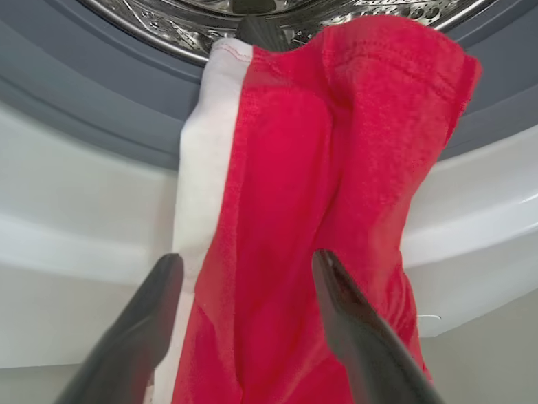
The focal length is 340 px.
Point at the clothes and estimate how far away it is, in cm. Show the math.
Pixel: (286, 188)
Edge pixels: (174, 223), (401, 256)
Size in pixels = sqrt((401 - 174)**2 + (256 - 223)**2) = 229 px
Physical size ~ 9.2 cm
Depth = focal length * physical size / size in pixels = 340 * 9.2 / 229 = 13.7 cm
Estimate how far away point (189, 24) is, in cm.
37.3
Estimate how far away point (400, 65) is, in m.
0.114
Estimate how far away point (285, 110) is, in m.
0.128
